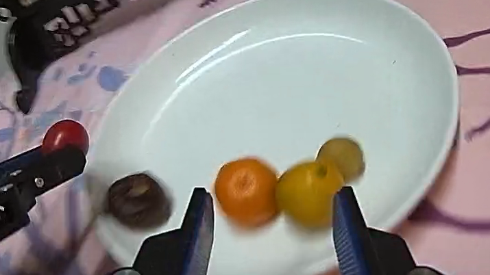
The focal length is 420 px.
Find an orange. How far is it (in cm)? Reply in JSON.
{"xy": [245, 185], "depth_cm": 22.3}
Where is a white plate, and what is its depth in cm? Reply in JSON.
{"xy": [279, 74], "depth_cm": 32.7}
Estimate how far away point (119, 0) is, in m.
0.48
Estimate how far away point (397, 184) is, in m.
0.22
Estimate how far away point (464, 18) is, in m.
0.31
